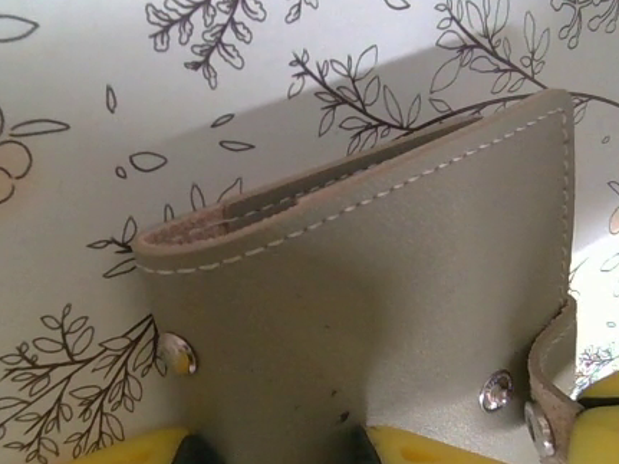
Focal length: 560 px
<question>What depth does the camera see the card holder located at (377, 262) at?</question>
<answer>Roughly 8.2 centimeters.</answer>
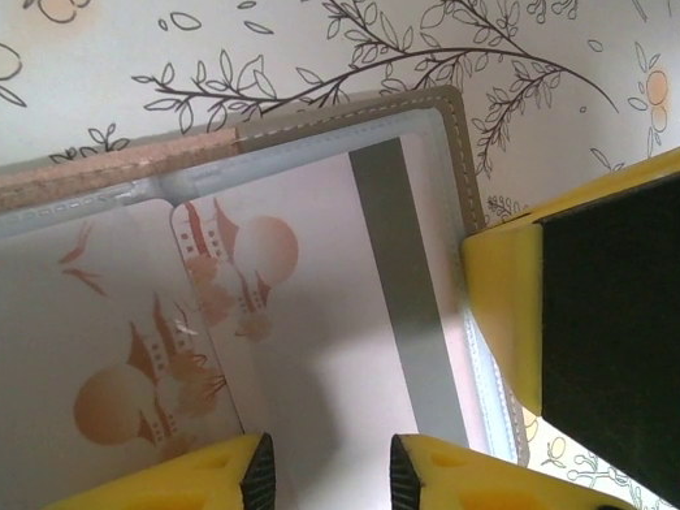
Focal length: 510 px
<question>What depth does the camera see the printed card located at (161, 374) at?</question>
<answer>Roughly 8.6 centimeters.</answer>
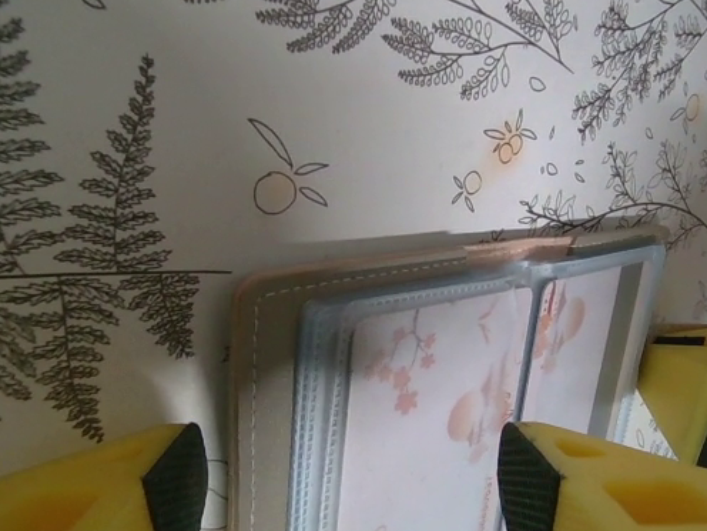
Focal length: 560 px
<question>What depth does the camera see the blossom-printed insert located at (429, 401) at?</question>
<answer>Roughly 12.5 centimeters.</answer>
